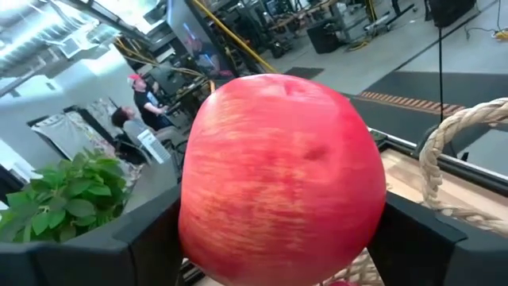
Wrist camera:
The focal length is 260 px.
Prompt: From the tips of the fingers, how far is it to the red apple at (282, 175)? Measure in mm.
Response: Roughly 42 millimeters

